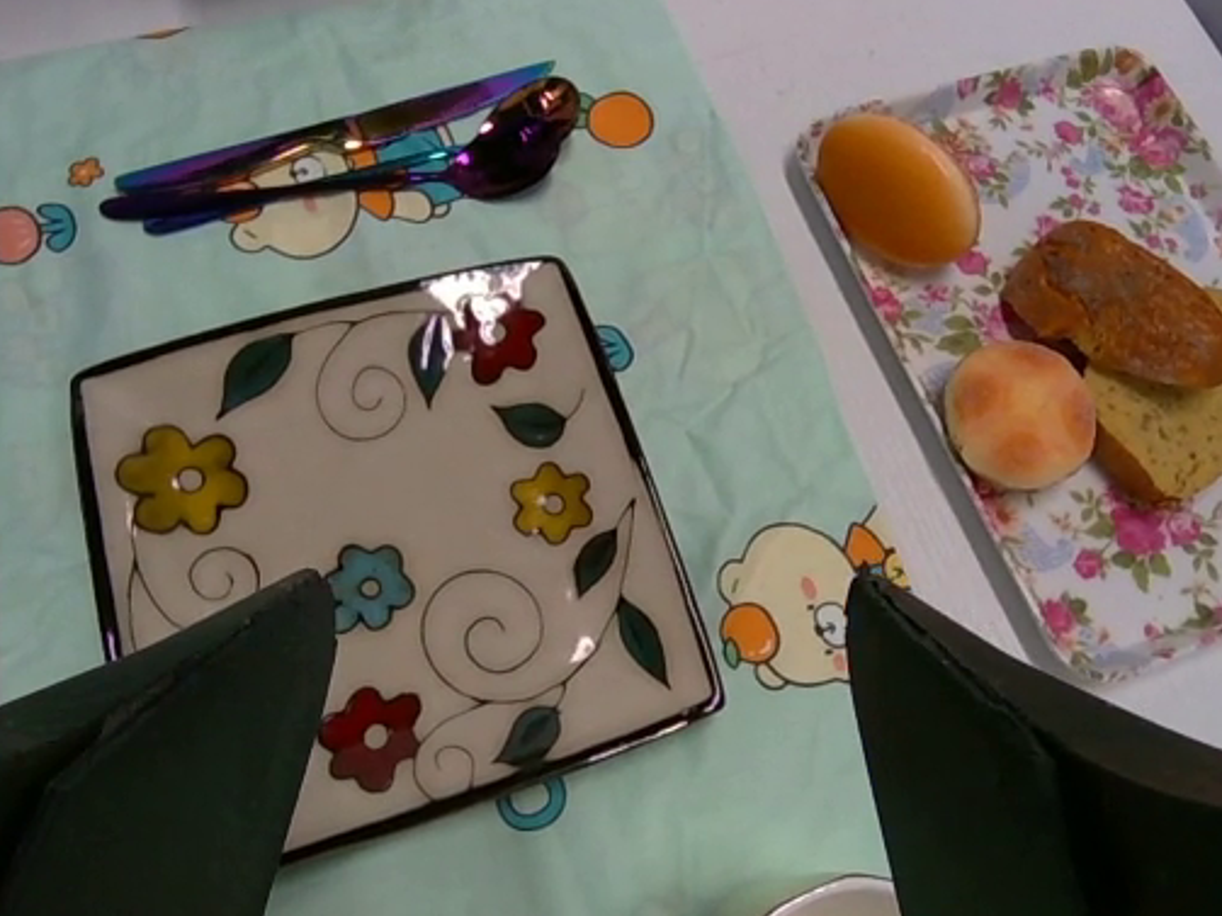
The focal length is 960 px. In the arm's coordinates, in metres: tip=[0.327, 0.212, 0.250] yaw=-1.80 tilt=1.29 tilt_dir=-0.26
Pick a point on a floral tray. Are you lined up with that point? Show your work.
Floral tray: at (421, 440)
Spot straight below the gripper: (545, 765)
Error right in the image ≈ -0.056 m
Error up in the image ≈ 0.131 m
Image right, in the arm's axes = (cos(yaw), sin(yaw)) = (cos(-1.80), sin(-1.80)) = (-0.227, -0.974)
Image up, in the arm's axes = (-sin(yaw), cos(yaw)) = (0.974, -0.227)
Move = error right × image right + error up × image up = -0.056 × (-0.227, -0.974) + 0.131 × (0.974, -0.227) = (0.140, 0.025) m
Target = tip + move = (0.327, 0.212) + (0.140, 0.025) = (0.467, 0.237) m
Distance to move = √(0.140² + 0.025²) = 0.142 m
Lined up (within 0.02 m)? 0.142 ≥ 0.02, so no
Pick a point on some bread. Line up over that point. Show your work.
Bread: at (1084, 287)
Spot straight below the gripper: (545, 765)
Error right in the image ≈ 0.229 m
Error up in the image ≈ 0.203 m
Image right, in the arm's axes = (cos(yaw), sin(yaw)) = (cos(-1.80), sin(-1.80)) = (-0.227, -0.974)
Image up, in the arm's axes = (-sin(yaw), cos(yaw)) = (0.974, -0.227)
Move = error right × image right + error up × image up = 0.229 × (-0.227, -0.974) + 0.203 × (0.974, -0.227) = (0.146, -0.269) m
Target = tip + move = (0.327, 0.212) + (0.146, -0.269) = (0.473, -0.057) m
Distance to move = √(0.146² + (-0.269)²) = 0.306 m
Lined up to begin with (within 0.02 m)? 0.306 ≥ 0.02, so no
